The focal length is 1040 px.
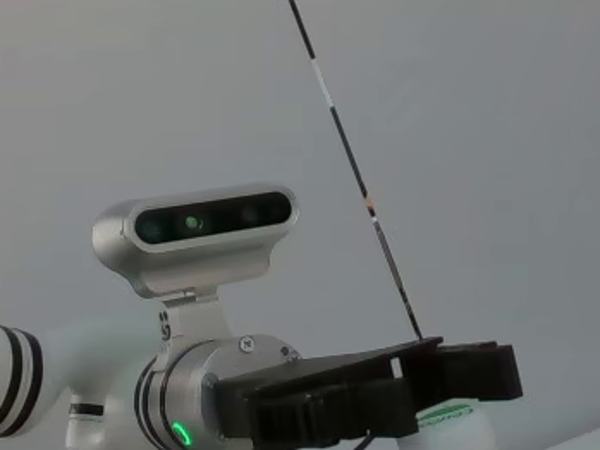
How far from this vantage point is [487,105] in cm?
81.4

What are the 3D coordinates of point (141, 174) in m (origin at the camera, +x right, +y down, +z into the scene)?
(-0.119, -0.038, 0.811)

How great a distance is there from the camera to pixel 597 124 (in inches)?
32.12

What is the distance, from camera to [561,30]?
811mm

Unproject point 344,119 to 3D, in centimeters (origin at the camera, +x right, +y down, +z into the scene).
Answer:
(3.5, -8.2, 81.3)

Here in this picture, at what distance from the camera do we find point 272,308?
0.818 m

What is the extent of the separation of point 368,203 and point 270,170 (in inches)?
3.14

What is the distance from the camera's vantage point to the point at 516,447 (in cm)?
82.6

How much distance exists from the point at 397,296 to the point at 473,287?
6.1 centimetres

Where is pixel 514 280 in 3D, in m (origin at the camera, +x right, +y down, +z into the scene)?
(0.172, 0.044, 0.821)

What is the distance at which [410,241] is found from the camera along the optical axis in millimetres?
818

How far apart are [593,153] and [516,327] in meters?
0.151

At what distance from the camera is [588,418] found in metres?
0.826

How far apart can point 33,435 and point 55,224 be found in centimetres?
16.4

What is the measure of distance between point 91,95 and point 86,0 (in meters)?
0.068

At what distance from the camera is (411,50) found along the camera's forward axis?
0.811 meters

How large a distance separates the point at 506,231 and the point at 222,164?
0.228 m

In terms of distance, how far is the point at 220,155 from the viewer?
812mm
